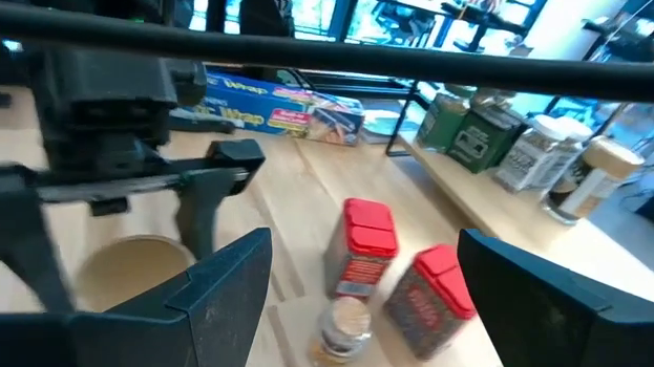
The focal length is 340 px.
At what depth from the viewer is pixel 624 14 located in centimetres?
279.1

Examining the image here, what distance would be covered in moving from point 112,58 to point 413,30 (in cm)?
372.7

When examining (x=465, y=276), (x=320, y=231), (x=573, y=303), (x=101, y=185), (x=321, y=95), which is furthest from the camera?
(x=321, y=95)

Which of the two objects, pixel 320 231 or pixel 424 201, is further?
pixel 424 201

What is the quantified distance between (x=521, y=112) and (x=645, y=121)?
13.094ft

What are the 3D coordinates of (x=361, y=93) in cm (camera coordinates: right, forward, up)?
(7.3, 71.0, 18.8)

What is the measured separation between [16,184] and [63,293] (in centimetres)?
5.4

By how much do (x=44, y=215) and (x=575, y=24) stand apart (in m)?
4.467

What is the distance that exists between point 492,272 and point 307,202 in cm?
34.8

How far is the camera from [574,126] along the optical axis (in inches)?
18.10

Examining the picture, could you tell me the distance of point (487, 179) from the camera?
49.9 cm

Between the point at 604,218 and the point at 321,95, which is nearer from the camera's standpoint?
the point at 321,95

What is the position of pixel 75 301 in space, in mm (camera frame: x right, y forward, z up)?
(-124, 169, -58)

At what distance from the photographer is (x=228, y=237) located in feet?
1.162

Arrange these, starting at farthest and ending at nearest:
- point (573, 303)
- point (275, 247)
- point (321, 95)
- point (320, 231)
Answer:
point (321, 95) > point (320, 231) > point (275, 247) > point (573, 303)

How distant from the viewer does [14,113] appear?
0.413m

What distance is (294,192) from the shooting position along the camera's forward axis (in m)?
0.436

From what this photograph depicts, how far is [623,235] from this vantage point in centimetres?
225.1

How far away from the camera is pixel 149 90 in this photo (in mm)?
161

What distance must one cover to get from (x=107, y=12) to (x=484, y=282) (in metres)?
0.247

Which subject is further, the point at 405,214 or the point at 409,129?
the point at 409,129

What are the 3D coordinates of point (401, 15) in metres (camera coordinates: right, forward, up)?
(0.735, 3.315, 1.657)

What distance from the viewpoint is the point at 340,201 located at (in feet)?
1.459
